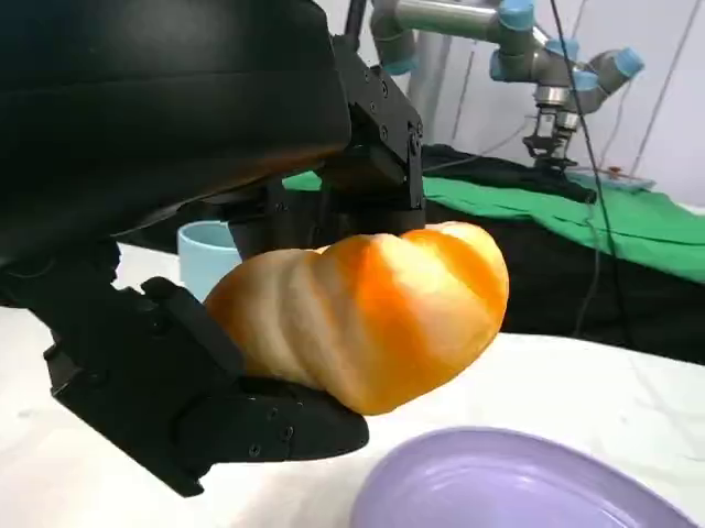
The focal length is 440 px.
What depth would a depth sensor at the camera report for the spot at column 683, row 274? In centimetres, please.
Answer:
62.2 centimeters.
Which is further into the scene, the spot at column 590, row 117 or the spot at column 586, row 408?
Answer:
The spot at column 590, row 117.
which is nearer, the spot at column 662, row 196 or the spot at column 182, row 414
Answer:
The spot at column 182, row 414.
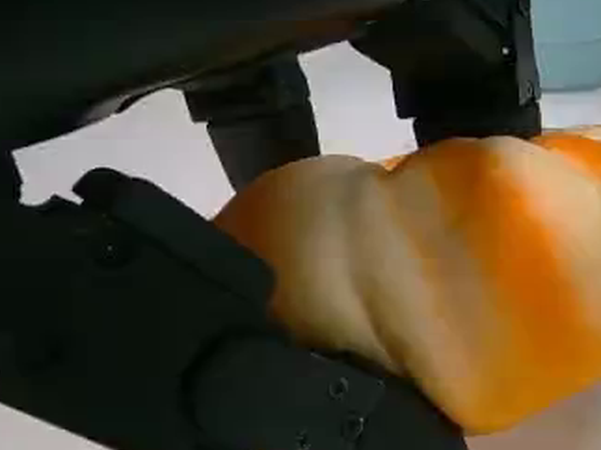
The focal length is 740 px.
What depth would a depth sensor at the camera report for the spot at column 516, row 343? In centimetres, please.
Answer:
11.4 centimeters.
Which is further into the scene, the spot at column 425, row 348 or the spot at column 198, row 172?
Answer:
The spot at column 198, row 172.
